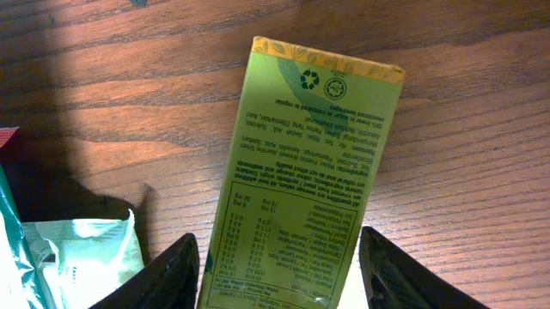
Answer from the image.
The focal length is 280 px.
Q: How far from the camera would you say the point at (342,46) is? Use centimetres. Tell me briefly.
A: Roughly 11.9 centimetres.
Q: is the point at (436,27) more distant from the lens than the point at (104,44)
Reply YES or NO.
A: NO.
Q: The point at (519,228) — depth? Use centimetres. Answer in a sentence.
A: The point at (519,228) sits about 11.9 centimetres away.
